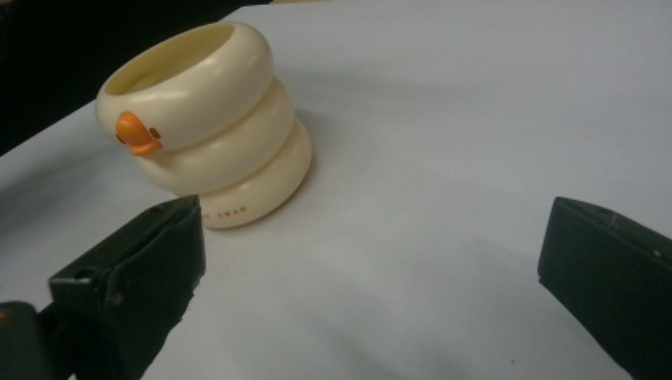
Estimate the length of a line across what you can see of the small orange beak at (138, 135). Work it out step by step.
Real span: about 2.1 cm
Opposite edges: (120, 117), (153, 151)
Span in pixels = sqrt((153 - 120)^2 + (151 - 117)^2) = 47 px
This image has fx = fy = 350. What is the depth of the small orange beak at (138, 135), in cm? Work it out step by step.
Depth = focal length * real span / span in pixels = 350 * 2.1 / 47 = 15.6 cm
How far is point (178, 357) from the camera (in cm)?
17.2
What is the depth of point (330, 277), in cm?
17.7
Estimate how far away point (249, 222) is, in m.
0.224
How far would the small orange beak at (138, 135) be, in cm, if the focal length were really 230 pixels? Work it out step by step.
Depth = focal length * real span / span in pixels = 230 * 2.1 / 47 = 10.3 cm
